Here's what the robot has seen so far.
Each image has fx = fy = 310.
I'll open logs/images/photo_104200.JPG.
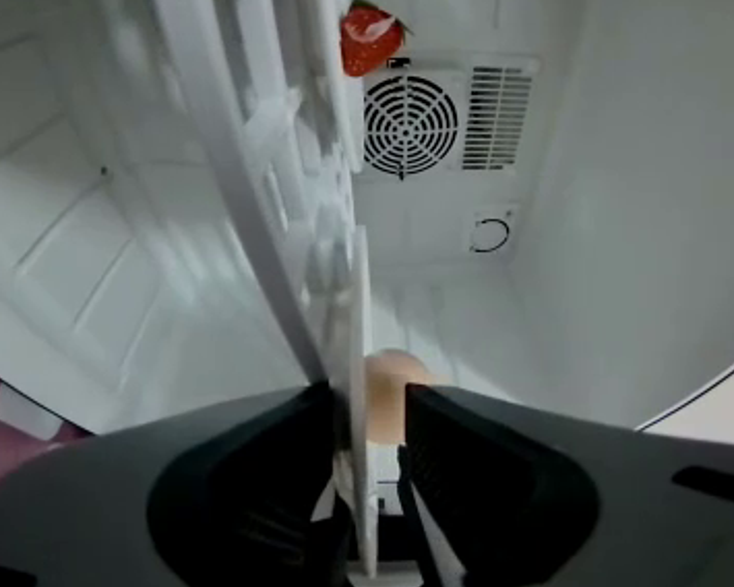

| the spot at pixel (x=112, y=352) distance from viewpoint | 23 centimetres. |
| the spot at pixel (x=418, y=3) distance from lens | 14 centimetres. |
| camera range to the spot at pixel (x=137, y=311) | 26 centimetres. |
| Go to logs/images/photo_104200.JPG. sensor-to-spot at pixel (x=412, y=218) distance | 28 centimetres. |
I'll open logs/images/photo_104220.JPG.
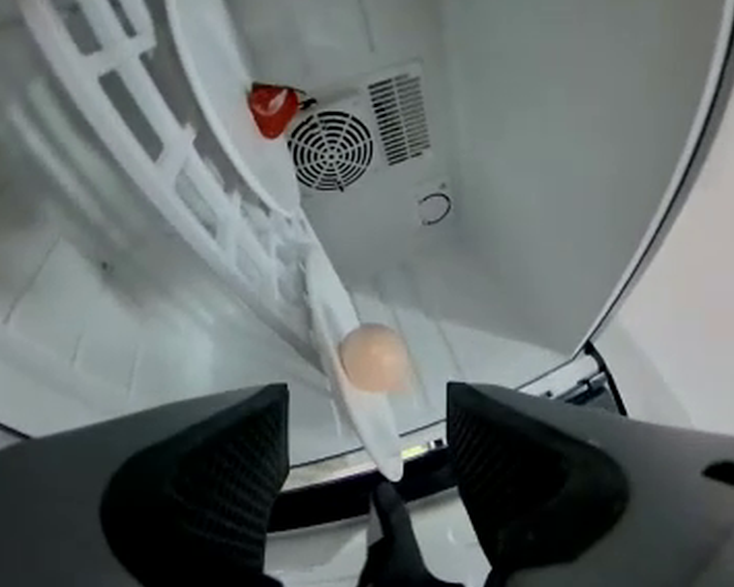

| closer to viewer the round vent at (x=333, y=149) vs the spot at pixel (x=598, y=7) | The spot at pixel (x=598, y=7). |
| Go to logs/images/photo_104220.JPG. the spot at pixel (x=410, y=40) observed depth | 20 centimetres. |
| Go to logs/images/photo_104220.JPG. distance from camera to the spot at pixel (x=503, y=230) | 29 centimetres. |
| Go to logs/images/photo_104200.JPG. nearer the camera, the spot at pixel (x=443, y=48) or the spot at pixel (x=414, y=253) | The spot at pixel (x=443, y=48). |
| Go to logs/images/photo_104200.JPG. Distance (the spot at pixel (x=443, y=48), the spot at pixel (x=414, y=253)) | 20 centimetres. |
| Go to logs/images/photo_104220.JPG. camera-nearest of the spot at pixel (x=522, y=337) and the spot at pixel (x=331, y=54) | The spot at pixel (x=331, y=54). |
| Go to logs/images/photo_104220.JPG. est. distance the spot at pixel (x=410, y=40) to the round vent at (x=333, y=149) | 11 centimetres. |
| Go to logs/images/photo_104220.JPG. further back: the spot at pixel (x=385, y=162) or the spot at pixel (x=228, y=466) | The spot at pixel (x=385, y=162). |
